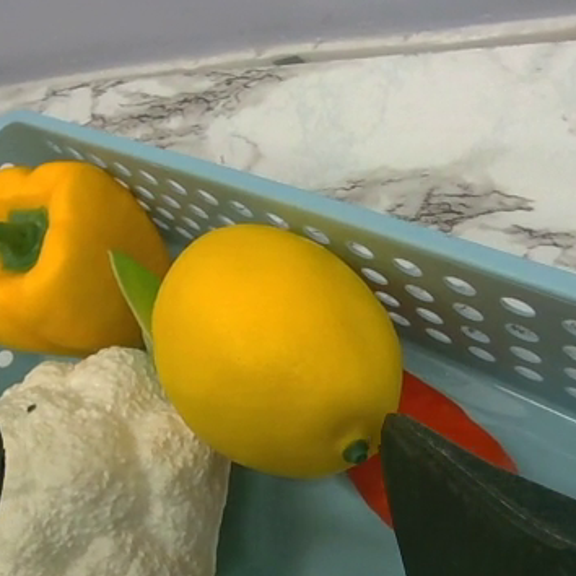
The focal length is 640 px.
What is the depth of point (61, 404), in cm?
20.2
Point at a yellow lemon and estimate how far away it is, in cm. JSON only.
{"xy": [279, 360], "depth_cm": 15.0}
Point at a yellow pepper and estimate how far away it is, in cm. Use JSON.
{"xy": [36, 288], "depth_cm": 22.5}
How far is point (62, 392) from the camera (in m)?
0.208
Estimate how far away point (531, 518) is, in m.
0.084
